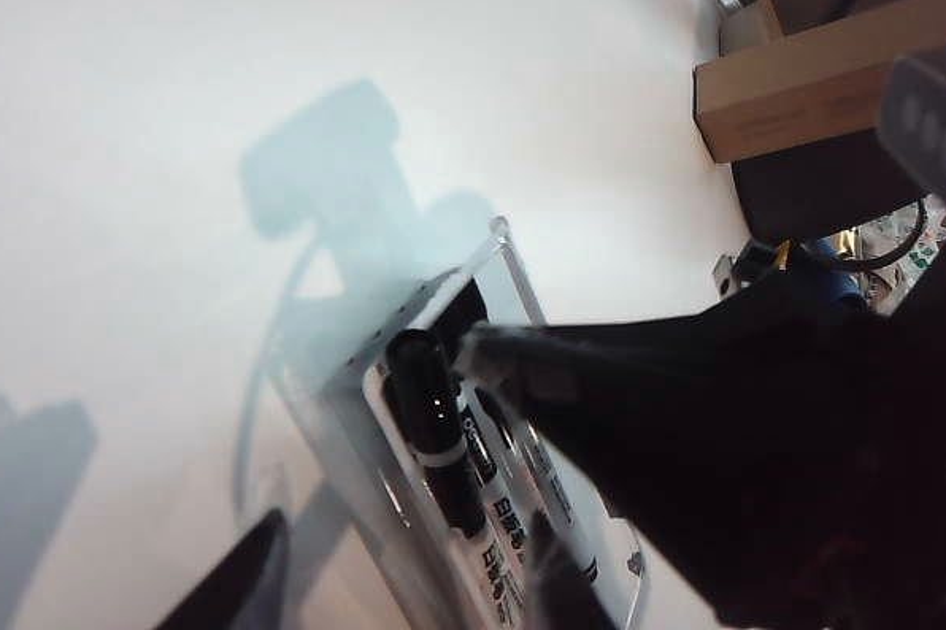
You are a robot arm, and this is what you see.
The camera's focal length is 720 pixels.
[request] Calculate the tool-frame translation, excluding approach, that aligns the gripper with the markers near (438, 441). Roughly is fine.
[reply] Move the gripper 1mm to the left and 56mm down.
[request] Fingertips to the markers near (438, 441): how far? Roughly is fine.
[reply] Close to 94mm.
